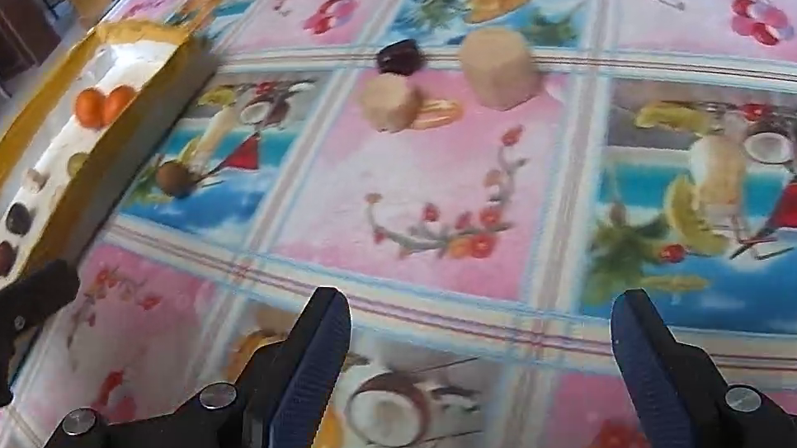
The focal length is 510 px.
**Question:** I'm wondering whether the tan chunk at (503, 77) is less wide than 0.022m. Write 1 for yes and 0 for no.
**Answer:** 0

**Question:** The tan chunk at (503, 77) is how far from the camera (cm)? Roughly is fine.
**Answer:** About 24cm.

